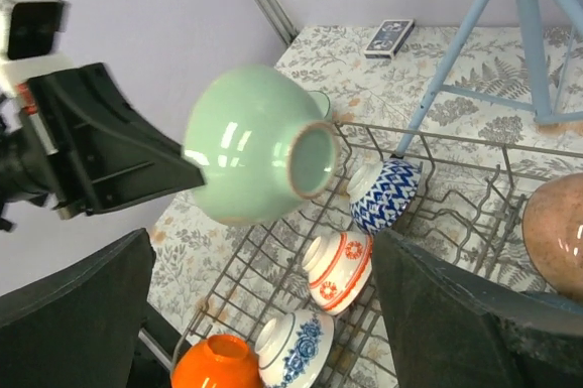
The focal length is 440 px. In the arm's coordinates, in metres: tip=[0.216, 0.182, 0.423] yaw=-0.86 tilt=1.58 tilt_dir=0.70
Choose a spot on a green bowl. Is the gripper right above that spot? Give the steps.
Green bowl: at (260, 145)
Where the gripper would land: below the picture
Error right in the picture ≈ -0.035 m
Error up in the picture ≈ 0.108 m
Picture right, in the arm's axes = (cos(yaw), sin(yaw)) = (cos(-0.86), sin(-0.86)) = (0.652, -0.758)
Picture up, in the arm's axes = (-sin(yaw), cos(yaw)) = (0.758, 0.652)
Move = error right × picture right + error up × picture up = -0.035 × (0.652, -0.758) + 0.108 × (0.758, 0.652) = (0.059, 0.097) m
Goal = tip + move = (0.216, 0.182) + (0.059, 0.097) = (0.275, 0.279) m
Length of the move = √(0.059² + 0.097²) = 0.114 m
Lined up (within 0.02 m)? 0.114 ≥ 0.02, so no
